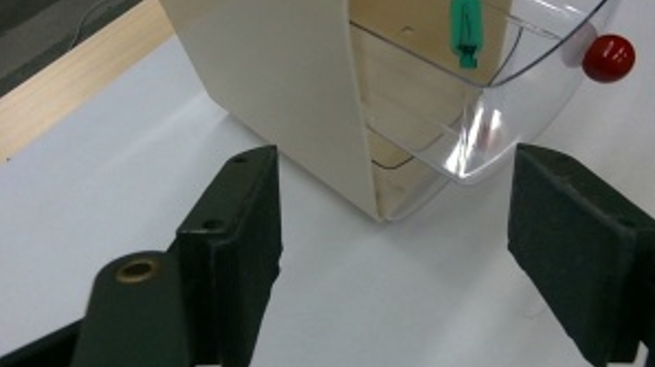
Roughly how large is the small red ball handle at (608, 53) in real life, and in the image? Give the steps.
Physical size: about 1.7 cm
Opposite edges: (608, 34), (608, 82)
Apparent size = 82 - 34 = 48 px
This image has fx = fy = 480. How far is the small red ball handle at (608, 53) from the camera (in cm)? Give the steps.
Distance from the camera = focal length * physical size / apparent size = 480 * 1.7 / 48 = 17.0 cm
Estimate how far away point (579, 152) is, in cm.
31.1
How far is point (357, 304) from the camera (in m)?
0.269
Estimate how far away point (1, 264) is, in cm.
30.3
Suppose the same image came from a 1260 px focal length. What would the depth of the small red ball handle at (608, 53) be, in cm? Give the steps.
Distance from the camera = focal length * physical size / apparent size = 1260 * 1.7 / 48 = 44.6 cm
